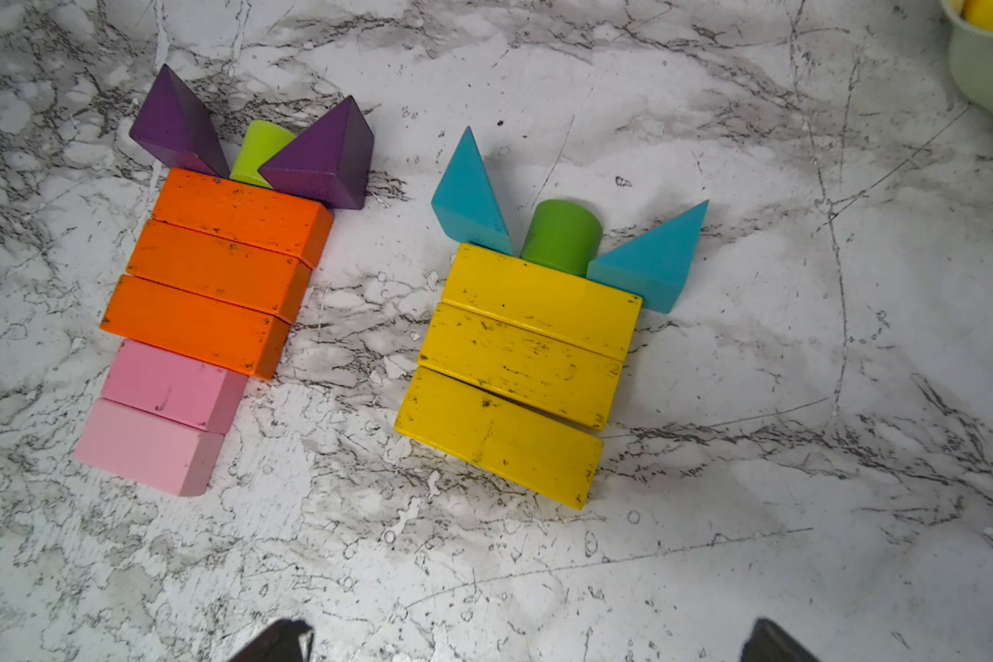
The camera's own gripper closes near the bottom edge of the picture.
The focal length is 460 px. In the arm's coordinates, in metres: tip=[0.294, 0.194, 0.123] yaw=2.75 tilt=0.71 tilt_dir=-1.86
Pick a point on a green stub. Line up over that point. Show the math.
Green stub: pixel (562, 242)
Where the gripper would land: (549, 580)
Gap right in the picture ≈ 0.006 m
Gap up in the picture ≈ 0.142 m
Picture right, in the arm's axes = (cos(yaw), sin(yaw)) = (cos(2.75), sin(2.75)) = (-0.924, 0.382)
Picture up, in the arm's axes = (-sin(yaw), cos(yaw)) = (-0.382, -0.924)
Move = gap right × picture right + gap up × picture up = 0.006 × (-0.924, 0.382) + 0.142 × (-0.382, -0.924) = (-0.060, -0.129) m
New position = tip + move = (0.294, 0.194) + (-0.060, -0.129) = (0.234, 0.065) m
Length of the move = √((-0.060)² + (-0.129)²) = 0.142 m
Lined up before moving (within 0.02 m)? 0.142 ≥ 0.02, so no
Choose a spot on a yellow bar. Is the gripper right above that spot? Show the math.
Yellow bar: pixel (476, 426)
Where the gripper would land: (549, 580)
Gap right in the picture ≈ -0.032 m
Gap up in the picture ≈ 0.061 m
Picture right, in the arm's axes = (cos(yaw), sin(yaw)) = (cos(2.75), sin(2.75)) = (-0.924, 0.382)
Picture up, in the arm's axes = (-sin(yaw), cos(yaw)) = (-0.382, -0.924)
Move = gap right × picture right + gap up × picture up = -0.032 × (-0.924, 0.382) + 0.061 × (-0.382, -0.924) = (0.006, -0.069) m
New position = tip + move = (0.294, 0.194) + (0.006, -0.069) = (0.300, 0.125) m
Length of the move = √(0.006² + (-0.069)²) = 0.069 m
Lined up (within 0.02 m)? 0.069 ≥ 0.02, so no
